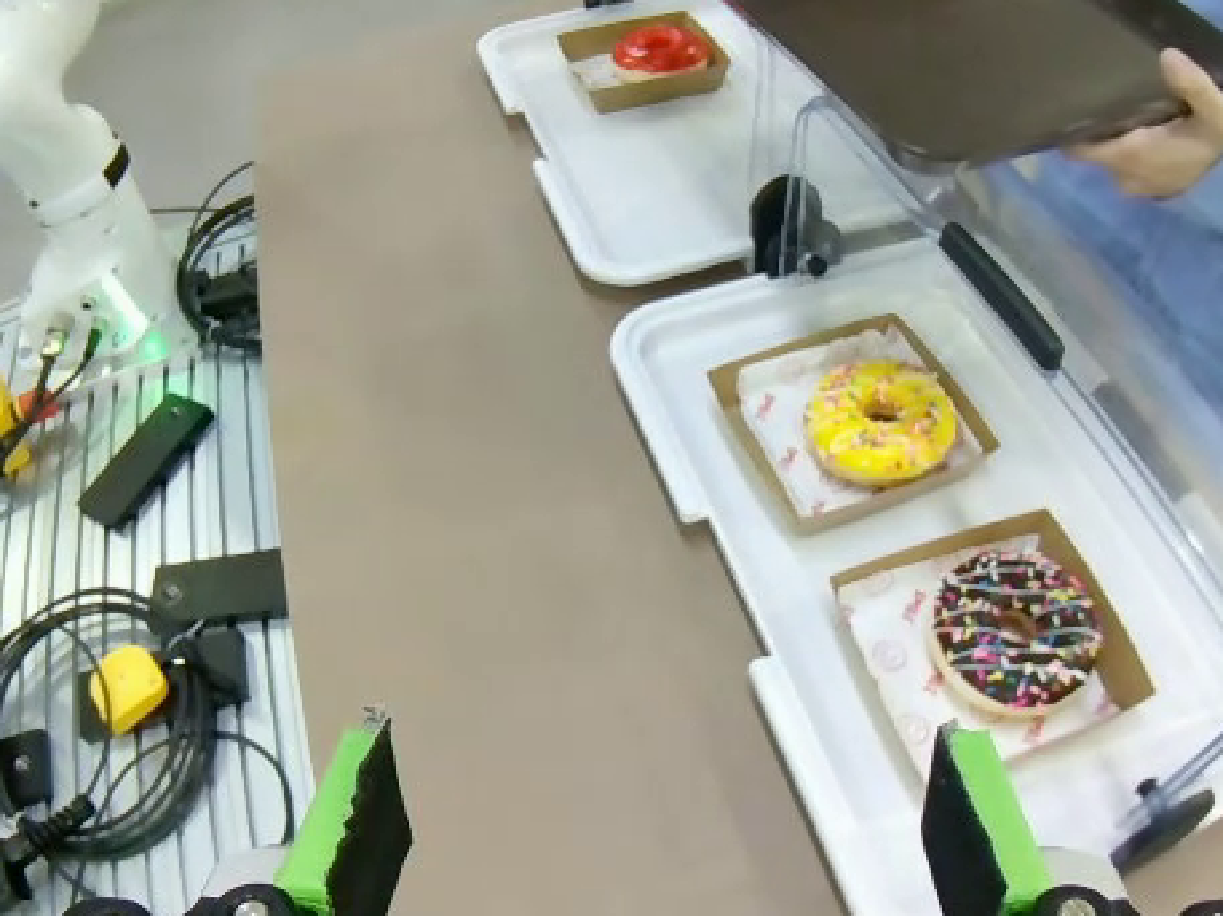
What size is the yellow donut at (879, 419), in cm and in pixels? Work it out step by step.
Actual size ≈ 9.4 cm
Edge pixels: (806, 424), (956, 424)
Size in pixels = 956 − 806 = 150 px
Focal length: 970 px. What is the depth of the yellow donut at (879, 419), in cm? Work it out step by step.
Distance from the camera = focal length × actual size / size in pixels = 970 × 9.4 / 150 = 60.8 cm
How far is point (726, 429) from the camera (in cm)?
61.7
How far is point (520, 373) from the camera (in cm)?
66.9
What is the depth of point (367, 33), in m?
2.902
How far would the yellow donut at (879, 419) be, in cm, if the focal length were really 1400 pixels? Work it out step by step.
Distance from the camera = focal length × actual size / size in pixels = 1400 × 9.4 / 150 = 87.7 cm
